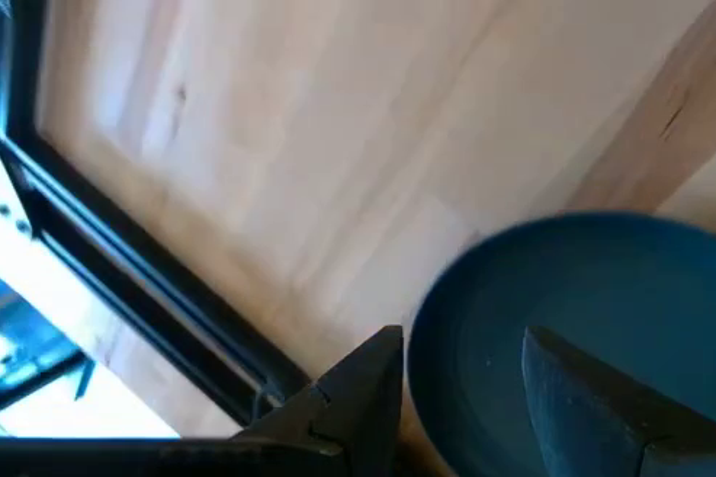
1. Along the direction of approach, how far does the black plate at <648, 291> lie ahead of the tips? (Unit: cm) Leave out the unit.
10.8
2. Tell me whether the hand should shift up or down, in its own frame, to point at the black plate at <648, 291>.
down
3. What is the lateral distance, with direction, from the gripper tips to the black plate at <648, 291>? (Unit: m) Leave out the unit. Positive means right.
+0.094
